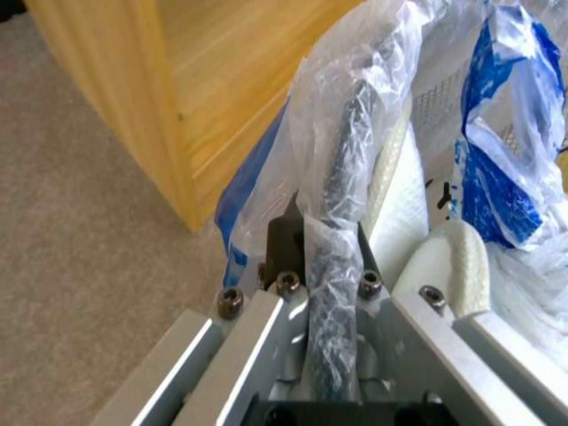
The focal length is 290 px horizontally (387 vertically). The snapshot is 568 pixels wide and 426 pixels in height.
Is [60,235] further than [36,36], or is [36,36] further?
[36,36]

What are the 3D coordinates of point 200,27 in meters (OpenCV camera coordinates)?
(-0.130, -0.222, 0.452)

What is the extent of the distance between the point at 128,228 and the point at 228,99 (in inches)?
8.06

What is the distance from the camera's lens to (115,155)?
1.523 feet

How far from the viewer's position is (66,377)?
34.2 centimetres

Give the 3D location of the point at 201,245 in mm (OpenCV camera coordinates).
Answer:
(-118, 34, 421)

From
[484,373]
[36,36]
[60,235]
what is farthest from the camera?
[36,36]

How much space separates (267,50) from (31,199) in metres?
0.389

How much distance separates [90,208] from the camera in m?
0.427

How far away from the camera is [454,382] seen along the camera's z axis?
65mm

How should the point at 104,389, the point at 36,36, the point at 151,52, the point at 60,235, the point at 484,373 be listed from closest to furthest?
the point at 484,373 → the point at 151,52 → the point at 104,389 → the point at 60,235 → the point at 36,36

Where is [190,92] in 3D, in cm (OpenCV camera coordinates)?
(-12.9, -12.9, 40.2)

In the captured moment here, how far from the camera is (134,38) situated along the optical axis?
23.4 centimetres

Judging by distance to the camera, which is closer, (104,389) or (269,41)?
(104,389)

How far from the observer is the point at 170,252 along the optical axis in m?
0.414

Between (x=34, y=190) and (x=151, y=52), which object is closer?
(x=151, y=52)

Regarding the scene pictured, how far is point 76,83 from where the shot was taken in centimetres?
49.5

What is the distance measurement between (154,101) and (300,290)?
23.6 cm

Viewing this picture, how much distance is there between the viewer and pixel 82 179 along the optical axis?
0.443m

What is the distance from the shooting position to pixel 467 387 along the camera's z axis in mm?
63

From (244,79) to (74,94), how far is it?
12.68 inches

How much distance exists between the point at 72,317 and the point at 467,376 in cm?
44.2

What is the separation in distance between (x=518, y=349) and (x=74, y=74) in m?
0.594
